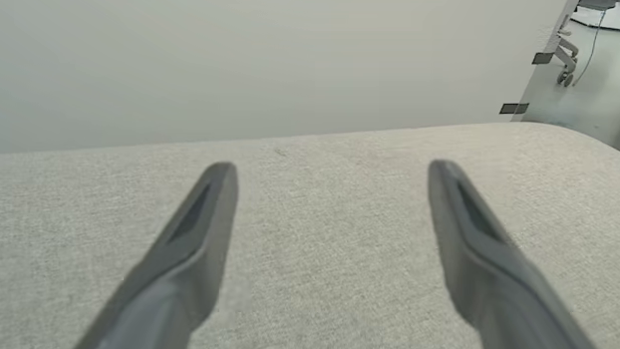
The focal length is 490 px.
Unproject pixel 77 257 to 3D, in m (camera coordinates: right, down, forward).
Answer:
(-0.113, 0.040, 0.240)

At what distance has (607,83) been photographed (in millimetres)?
2163

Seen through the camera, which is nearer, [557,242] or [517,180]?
[557,242]

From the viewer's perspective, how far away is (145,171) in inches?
12.67

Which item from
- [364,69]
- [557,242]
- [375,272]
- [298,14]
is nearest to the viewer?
[375,272]

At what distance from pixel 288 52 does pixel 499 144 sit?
0.874 feet

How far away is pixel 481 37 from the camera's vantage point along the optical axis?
0.699 meters

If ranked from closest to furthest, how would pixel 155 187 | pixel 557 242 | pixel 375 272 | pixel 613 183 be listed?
pixel 375 272, pixel 155 187, pixel 557 242, pixel 613 183

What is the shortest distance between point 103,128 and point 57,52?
98 millimetres

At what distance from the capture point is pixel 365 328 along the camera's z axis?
23.8 cm

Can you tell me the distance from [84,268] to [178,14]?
1.150ft

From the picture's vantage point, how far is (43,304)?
0.696 feet

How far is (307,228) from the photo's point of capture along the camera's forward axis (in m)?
0.294

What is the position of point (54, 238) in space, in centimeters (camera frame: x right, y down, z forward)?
(-12.9, 3.2, 24.8)

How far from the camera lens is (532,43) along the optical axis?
2.464 feet

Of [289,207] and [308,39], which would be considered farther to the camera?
[308,39]

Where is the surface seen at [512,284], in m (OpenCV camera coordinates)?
(0.031, 0.016, 0.074)

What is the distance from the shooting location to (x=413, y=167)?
1.316 ft

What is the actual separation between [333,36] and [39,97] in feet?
1.112

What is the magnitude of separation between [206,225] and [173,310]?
0.017 metres

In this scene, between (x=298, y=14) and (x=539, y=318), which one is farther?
(x=298, y=14)

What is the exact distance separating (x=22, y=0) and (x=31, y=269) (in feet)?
1.093

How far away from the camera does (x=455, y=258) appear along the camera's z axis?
0.278ft
